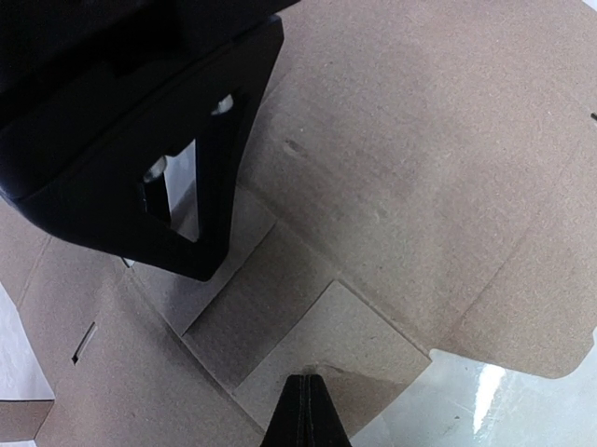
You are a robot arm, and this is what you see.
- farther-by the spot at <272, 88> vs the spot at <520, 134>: 1.2 inches
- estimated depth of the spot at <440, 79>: 4.0 inches
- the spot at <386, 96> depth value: 4.2 inches
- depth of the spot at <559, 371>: 3.0 inches
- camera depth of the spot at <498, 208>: 3.6 inches
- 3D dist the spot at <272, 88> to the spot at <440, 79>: 2.5 inches
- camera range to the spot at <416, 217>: 3.9 inches
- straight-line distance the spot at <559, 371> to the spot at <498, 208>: 2.3 inches
